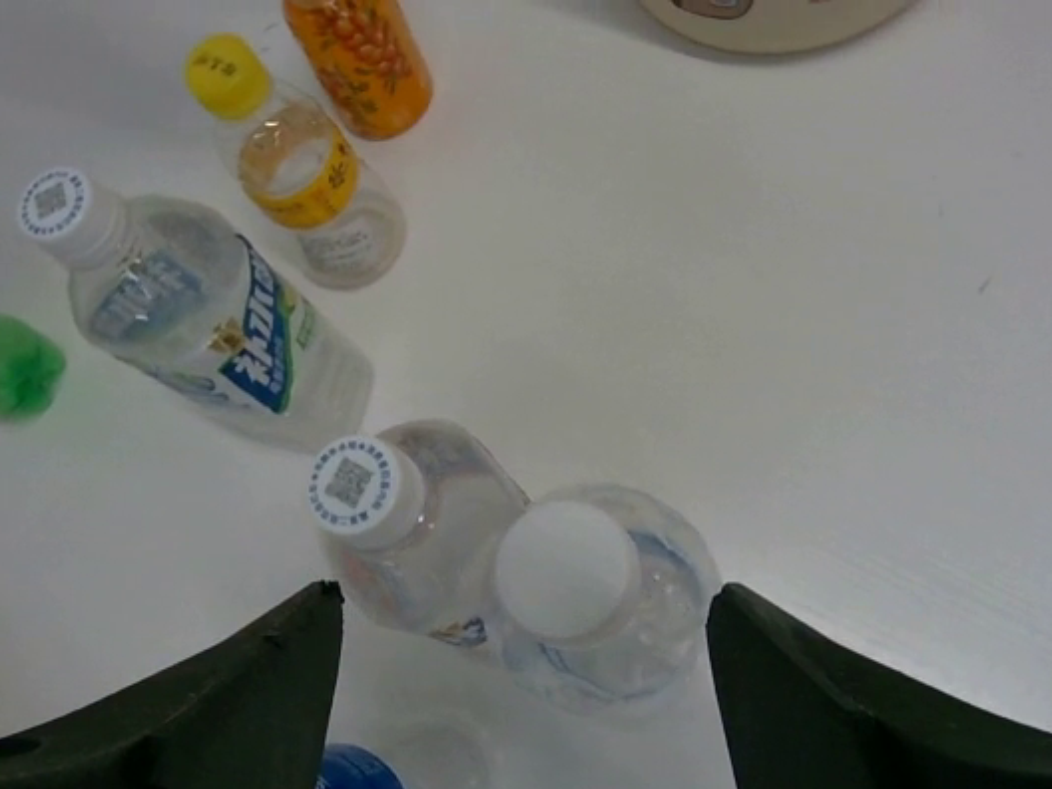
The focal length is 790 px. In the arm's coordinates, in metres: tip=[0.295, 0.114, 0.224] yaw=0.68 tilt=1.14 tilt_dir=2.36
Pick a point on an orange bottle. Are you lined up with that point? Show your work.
Orange bottle: at (361, 50)
Spot straight below the gripper: (543, 613)
Error right in the image ~ -0.128 m
Error up in the image ~ 0.320 m
Image right, in the arm's axes = (cos(yaw), sin(yaw)) = (cos(0.68), sin(0.68)) = (0.778, 0.629)
Image up, in the arm's axes = (-sin(yaw), cos(yaw)) = (-0.629, 0.778)
Move = error right * image right + error up * image up = -0.128 * (0.778, 0.629) + 0.320 * (-0.629, 0.778) = (-0.301, 0.168) m
Target = tip + move = (0.295, 0.114) + (-0.301, 0.168) = (-0.006, 0.282) m
Distance to move = sqrt((-0.301)**2 + 0.168**2) = 0.345 m
Lined up (within 0.02 m)? 0.345 >= 0.02, so no
